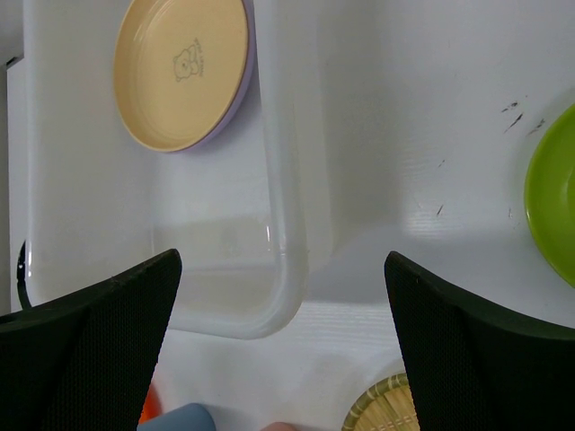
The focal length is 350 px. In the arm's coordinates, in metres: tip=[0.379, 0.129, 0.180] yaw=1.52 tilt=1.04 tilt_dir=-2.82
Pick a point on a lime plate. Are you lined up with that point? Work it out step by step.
Lime plate: at (552, 206)
Going straight down, the gripper lands at: (396, 247)
Offset right in the image ≈ 0.105 m
Offset up in the image ≈ 0.028 m
Image right, in the arm's axes = (cos(yaw), sin(yaw)) = (cos(1.52), sin(1.52)) = (0.051, 0.999)
Image up, in the arm's axes = (-sin(yaw), cos(yaw)) = (-0.999, 0.051)
Move = offset right * image right + offset up * image up = 0.105 * (0.051, 0.999) + 0.028 * (-0.999, 0.051) = (-0.023, 0.106) m
New position = tip + move = (0.379, 0.129) + (-0.023, 0.106) = (0.356, 0.235) m
Distance to move = sqrt((-0.023)^2 + 0.106^2) = 0.108 m
Lined up (within 0.02 m)? 0.108 >= 0.02, so no
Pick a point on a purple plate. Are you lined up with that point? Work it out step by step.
Purple plate: at (246, 83)
Going straight down, the gripper lands at: (396, 247)
Offset right in the image ≈ -0.135 m
Offset up in the image ≈ 0.157 m
Image right, in the arm's axes = (cos(yaw), sin(yaw)) = (cos(1.52), sin(1.52)) = (0.051, 0.999)
Image up, in the arm's axes = (-sin(yaw), cos(yaw)) = (-0.999, 0.051)
Move = offset right * image right + offset up * image up = -0.135 * (0.051, 0.999) + 0.157 * (-0.999, 0.051) = (-0.164, -0.127) m
New position = tip + move = (0.379, 0.129) + (-0.164, -0.127) = (0.215, 0.002) m
Distance to move = sqrt((-0.164)^2 + (-0.127)^2) = 0.207 m
Lined up (within 0.02 m)? 0.207 >= 0.02, so no
